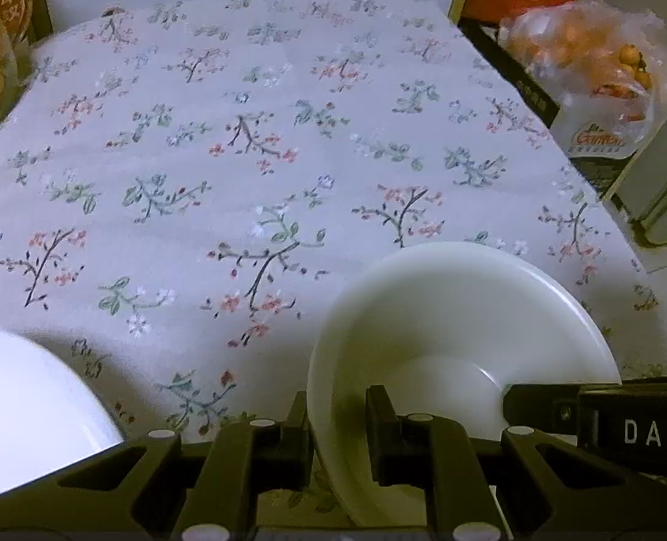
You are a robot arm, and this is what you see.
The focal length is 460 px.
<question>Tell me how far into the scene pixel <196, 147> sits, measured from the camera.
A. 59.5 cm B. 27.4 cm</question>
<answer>B. 27.4 cm</answer>
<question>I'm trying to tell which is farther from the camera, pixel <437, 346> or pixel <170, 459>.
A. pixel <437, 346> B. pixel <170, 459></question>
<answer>A. pixel <437, 346></answer>
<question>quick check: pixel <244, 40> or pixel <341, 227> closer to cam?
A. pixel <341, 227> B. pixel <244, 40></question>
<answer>A. pixel <341, 227></answer>
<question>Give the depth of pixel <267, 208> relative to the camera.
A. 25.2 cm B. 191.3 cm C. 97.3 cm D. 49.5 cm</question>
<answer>A. 25.2 cm</answer>
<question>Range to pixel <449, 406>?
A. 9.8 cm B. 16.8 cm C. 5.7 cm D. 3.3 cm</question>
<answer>B. 16.8 cm</answer>
